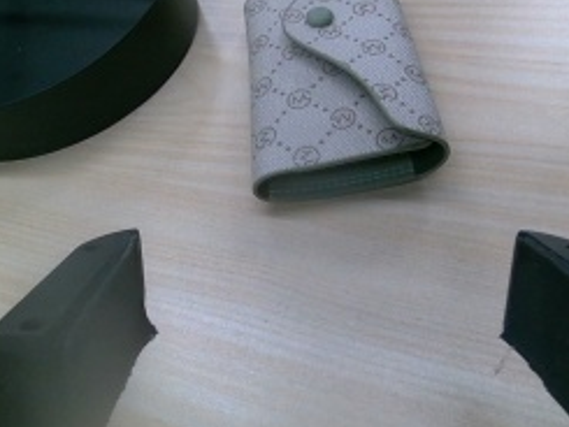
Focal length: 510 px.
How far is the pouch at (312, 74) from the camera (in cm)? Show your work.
Physical span ≈ 6.0 cm
Edges: (252, 82), (420, 61)
Span in the image = √((420 - 252)² + (82 - 61)²) = 169 px
Distance = focal length · physical span / span in the image = 510 · 6.0 / 169 = 18.1 cm
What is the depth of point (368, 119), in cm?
16.5
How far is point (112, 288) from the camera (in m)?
0.08
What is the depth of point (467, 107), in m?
0.19
